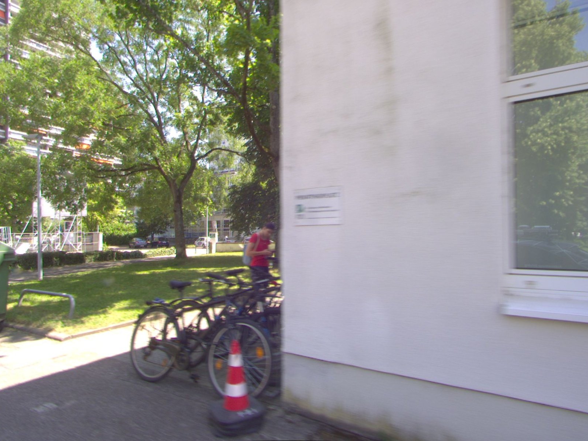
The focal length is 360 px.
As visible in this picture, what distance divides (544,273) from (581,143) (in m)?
0.97

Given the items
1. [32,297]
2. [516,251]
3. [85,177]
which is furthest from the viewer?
[85,177]

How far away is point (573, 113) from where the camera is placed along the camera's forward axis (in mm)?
2760

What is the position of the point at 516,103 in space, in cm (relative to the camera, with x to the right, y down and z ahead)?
(151, -76, 248)

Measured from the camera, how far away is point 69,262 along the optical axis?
18.3 m

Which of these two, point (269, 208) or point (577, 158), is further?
point (269, 208)

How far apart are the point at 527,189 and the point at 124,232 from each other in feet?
206

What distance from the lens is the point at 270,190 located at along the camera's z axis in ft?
67.8

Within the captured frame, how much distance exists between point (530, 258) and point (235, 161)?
73.2 feet

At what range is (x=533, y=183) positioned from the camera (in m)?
2.87

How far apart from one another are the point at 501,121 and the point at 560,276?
1.27m

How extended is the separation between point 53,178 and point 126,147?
511cm

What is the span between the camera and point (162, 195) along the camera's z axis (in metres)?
21.5

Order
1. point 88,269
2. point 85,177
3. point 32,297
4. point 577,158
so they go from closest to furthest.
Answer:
point 577,158 → point 32,297 → point 88,269 → point 85,177

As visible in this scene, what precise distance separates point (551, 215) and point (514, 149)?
2.30ft

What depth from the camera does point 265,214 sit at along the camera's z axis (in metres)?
19.2

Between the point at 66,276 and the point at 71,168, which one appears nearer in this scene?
the point at 66,276

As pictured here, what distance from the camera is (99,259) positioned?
2066 cm

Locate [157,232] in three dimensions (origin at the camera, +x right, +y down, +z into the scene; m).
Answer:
(-21.74, 1.76, 57.16)

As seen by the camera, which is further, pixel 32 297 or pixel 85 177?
pixel 85 177

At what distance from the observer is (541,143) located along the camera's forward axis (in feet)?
9.39

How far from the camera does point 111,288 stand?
360 inches

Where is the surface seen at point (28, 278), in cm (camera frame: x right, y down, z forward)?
(-913, 193, 1224)
